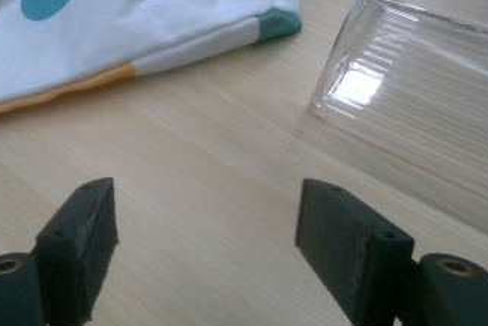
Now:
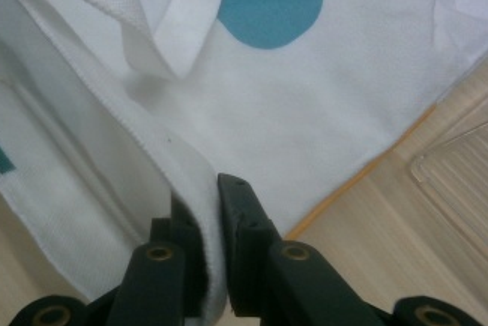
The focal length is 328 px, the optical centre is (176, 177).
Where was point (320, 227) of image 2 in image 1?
[249, 177]
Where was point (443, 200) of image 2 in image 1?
[352, 127]
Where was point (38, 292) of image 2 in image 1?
out of view
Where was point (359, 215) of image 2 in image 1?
[281, 158]
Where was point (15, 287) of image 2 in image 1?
out of view
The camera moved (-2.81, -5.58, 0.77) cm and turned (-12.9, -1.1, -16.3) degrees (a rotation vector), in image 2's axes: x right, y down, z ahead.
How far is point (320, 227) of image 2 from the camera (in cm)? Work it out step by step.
In image 1: (249, 177)
Lens distortion: small
Without the rotation = (249, 177) rotated by (12.9, 1.1, 16.3) degrees = (265, 125)
Disparity in y = 125 − 227 = -102 px
Pixels from centre = 125 − 177 = -52 px
Depth = (focal length × move down − pixels from centre × move ahead) ÷ disparity = (328 × (-5.58) − (-52) × 0.77) ÷ (-102) = (-1830.24 − (-40.04)) ÷ (-102) = -1790.2 ÷ (-102) = 17.6 cm
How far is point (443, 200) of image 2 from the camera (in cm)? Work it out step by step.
In image 1: (352, 127)
Lens distortion: small
Without the rotation = (352, 127) rotated by (12.9, 1.1, 16.3) degrees = (386, 104)
Disparity in y = 104 − 200 = -96 px
Pixels from centre = 104 − 177 = -73 px
Depth = (focal length × move down − pixels from centre × move ahead) ÷ disparity = (328 × (-5.58) − (-73) × 0.77) ÷ (-96) = (-1830.24 − (-56.21)) ÷ (-96) = -1774.03 ÷ (-96) = 18.5 cm
